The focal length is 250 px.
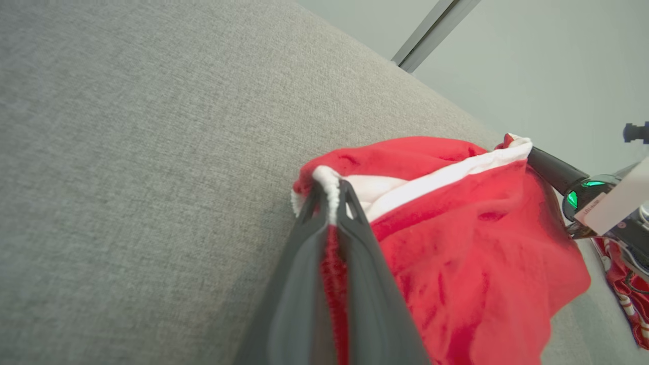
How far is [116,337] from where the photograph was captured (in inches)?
2.95

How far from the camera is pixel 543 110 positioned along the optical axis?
2.566 feet

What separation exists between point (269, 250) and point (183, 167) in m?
0.054

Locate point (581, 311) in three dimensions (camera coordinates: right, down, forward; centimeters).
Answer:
(26.0, 13.9, 23.2)

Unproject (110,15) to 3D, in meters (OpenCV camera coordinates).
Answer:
(-0.122, -0.090, 0.133)

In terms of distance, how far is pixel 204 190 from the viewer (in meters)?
0.109

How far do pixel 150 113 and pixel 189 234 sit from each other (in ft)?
0.205

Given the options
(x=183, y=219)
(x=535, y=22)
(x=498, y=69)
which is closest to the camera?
(x=183, y=219)

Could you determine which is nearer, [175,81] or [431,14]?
[175,81]

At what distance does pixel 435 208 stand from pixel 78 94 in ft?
0.627

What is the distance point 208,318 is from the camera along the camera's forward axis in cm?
8.9

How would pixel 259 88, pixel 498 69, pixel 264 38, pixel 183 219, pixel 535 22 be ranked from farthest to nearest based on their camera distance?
pixel 498 69
pixel 535 22
pixel 264 38
pixel 259 88
pixel 183 219

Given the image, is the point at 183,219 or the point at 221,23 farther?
the point at 221,23

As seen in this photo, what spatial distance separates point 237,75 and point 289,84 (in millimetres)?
36

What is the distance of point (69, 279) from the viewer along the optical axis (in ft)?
0.247

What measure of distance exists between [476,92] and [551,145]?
0.424 meters

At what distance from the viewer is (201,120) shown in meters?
0.126

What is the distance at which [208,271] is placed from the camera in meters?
0.096

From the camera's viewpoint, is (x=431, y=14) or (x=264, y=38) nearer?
(x=264, y=38)

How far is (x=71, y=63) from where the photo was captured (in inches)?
4.27

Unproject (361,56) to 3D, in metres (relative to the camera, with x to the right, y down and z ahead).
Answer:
(0.041, -0.132, 0.274)

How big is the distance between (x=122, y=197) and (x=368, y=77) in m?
0.225

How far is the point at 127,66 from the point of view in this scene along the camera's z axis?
0.399ft
